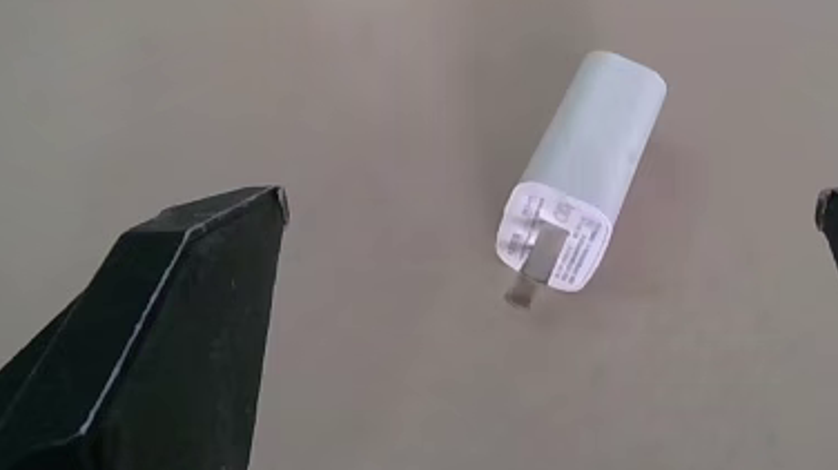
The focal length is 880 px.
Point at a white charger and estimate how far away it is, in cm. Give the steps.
Position in the image: (585, 163)
Opposite edges: (534, 283), (622, 56)
Size in pixels = sqrt((622 - 534)^2 + (283 - 56)^2) = 243 px
Actual size ≈ 6.0 cm
Distance = focal length * actual size / size in pixels = 880 * 6.0 / 243 = 21.7 cm
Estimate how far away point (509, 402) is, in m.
0.207
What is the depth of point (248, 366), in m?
0.089
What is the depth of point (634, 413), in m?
0.210
